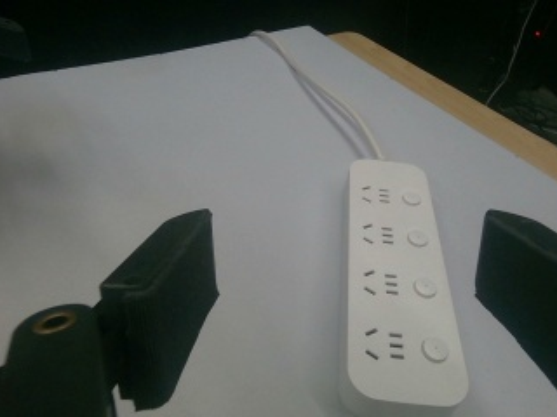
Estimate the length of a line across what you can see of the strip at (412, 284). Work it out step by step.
Actual span ~ 6.6 cm
Edges: (348, 284), (448, 284)
Apparent span = 448 - 348 = 100 px
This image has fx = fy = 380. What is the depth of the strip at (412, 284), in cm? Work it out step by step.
Depth = focal length * actual span / apparent span = 380 * 6.6 / 100 = 25.1 cm
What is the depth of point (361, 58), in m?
0.587
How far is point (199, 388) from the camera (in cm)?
22.0
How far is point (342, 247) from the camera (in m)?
0.295
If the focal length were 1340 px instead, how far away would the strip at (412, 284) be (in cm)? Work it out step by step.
Depth = focal length * actual span / apparent span = 1340 * 6.6 / 100 = 88.4 cm
